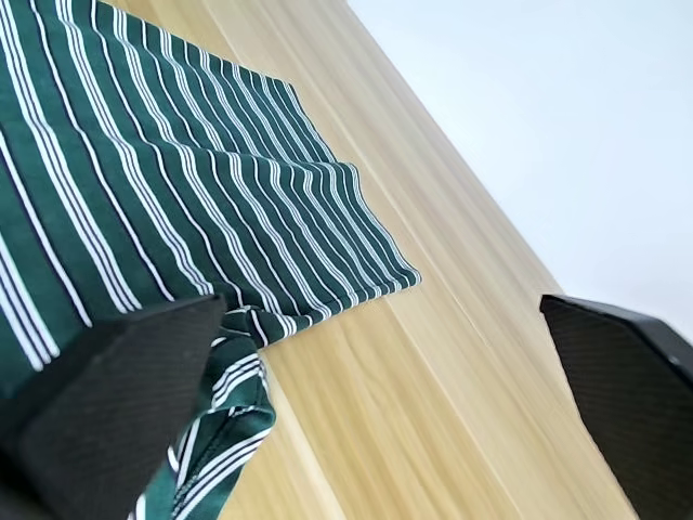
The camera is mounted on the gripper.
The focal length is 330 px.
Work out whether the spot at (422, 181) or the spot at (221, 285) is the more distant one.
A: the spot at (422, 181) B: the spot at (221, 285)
A: the spot at (422, 181)
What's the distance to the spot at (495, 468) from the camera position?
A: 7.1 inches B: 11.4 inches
B: 11.4 inches
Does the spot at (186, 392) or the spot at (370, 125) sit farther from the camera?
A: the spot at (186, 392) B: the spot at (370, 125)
B: the spot at (370, 125)
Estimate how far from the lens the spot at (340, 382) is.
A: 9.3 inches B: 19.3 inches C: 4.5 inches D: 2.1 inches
A: 9.3 inches
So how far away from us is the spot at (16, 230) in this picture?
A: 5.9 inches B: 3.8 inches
A: 5.9 inches
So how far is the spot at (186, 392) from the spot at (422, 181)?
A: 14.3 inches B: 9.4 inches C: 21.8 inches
C: 21.8 inches
